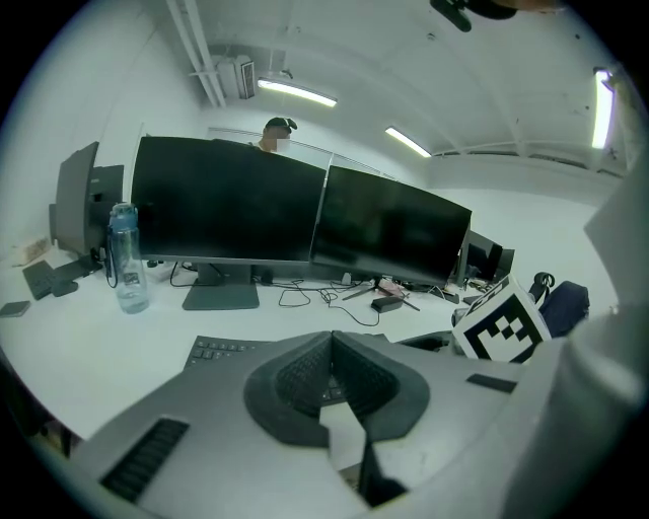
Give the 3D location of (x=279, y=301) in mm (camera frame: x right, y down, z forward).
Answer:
(-155, 139, 461)

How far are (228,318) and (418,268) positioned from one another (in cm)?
68.6

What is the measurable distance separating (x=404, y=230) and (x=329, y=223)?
0.925 ft

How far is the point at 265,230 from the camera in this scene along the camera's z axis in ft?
1.361

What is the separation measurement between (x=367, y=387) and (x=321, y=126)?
3.513 m

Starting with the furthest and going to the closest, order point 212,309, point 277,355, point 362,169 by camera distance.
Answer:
point 362,169, point 212,309, point 277,355

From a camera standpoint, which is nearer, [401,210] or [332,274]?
[401,210]

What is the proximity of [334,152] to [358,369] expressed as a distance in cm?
335.4

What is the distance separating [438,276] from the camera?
0.600 m

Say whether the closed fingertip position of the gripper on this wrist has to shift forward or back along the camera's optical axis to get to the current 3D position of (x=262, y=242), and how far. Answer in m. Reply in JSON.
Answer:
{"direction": "forward", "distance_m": 0.312}

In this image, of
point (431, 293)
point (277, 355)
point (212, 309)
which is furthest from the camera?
point (431, 293)

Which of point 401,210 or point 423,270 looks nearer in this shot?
point 401,210

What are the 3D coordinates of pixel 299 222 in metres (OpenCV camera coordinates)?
(-0.089, -0.108, 0.459)

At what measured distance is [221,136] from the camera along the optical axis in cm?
192.0

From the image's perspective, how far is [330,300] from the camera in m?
0.532

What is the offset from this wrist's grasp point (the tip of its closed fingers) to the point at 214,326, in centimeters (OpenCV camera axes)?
(-27.1, 10.7, 17.9)

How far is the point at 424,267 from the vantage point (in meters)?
0.587

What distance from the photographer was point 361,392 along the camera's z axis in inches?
2.84

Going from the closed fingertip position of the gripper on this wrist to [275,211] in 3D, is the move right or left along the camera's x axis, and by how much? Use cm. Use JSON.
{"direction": "left", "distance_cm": 15.9}

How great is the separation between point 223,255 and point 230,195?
165mm

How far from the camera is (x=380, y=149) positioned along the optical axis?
2.924 meters

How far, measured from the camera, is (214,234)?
0.347m

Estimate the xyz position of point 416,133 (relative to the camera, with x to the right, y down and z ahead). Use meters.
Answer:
(2.041, -2.901, 2.688)

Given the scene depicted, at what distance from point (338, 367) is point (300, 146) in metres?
3.212

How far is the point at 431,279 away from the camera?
60.6 cm

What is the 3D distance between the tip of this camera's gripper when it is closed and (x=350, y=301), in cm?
46.6
